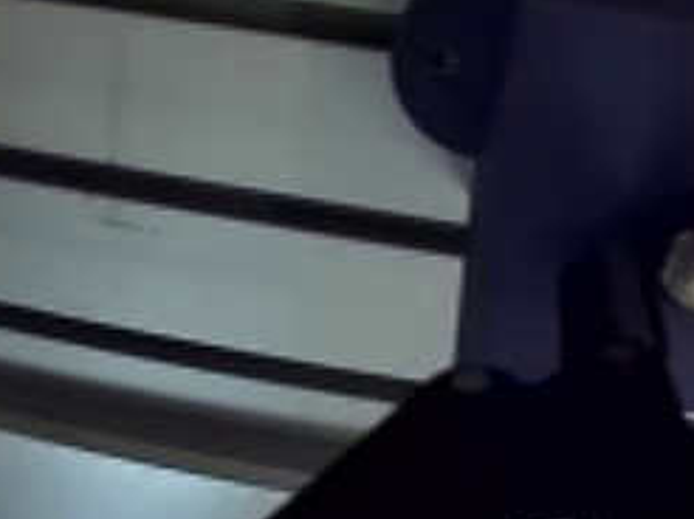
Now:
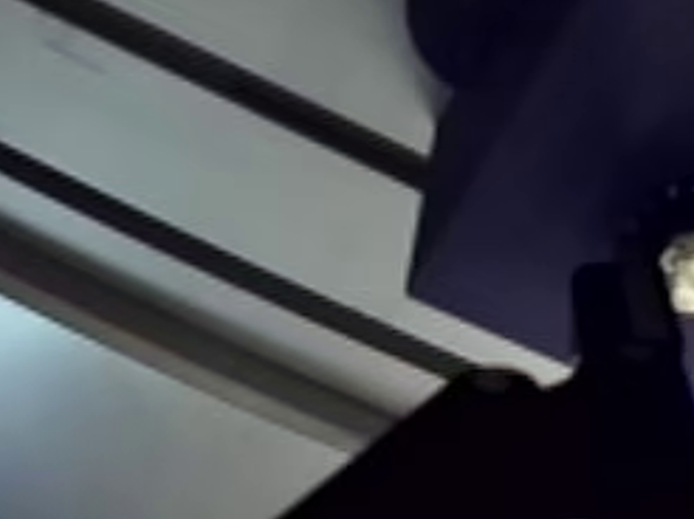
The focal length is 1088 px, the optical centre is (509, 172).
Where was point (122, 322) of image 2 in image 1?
[253, 457]
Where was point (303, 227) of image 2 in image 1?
[391, 325]
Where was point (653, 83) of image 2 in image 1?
[625, 119]
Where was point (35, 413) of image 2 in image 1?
out of view
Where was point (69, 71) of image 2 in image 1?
[129, 242]
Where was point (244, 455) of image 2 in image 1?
out of view
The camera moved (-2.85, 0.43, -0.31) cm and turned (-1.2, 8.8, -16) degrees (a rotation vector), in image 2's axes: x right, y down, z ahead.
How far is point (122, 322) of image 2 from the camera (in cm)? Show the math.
Match in image 1: (253, 457)
Lens distortion: too large to triangulate
Estimated depth: about 27.9 cm
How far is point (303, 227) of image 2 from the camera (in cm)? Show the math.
Match in image 1: (391, 325)
Lens distortion: small
Without the rotation = (391, 325) rotated by (1.2, -8.8, 16) degrees = (184, 243)
Shift in x = 184 - 303 = -119 px
Pixels from centre = 184 - 509 = -325 px
Depth = (focal length * move right - pixels from centre * move ahead) / shift = (1088 * (-2.85) - (-325) * (-0.31)) / (-119) = (-3100.8 - 100.75) / (-119) = -3201.55 / (-119) = 26.9 cm
